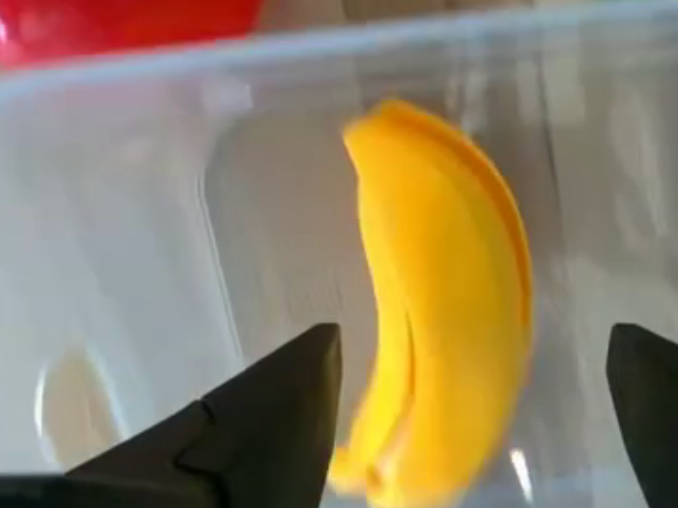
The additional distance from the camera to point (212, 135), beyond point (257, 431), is 8 cm.
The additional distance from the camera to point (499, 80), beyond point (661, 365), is 6 cm.
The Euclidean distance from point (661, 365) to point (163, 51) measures 10 cm.
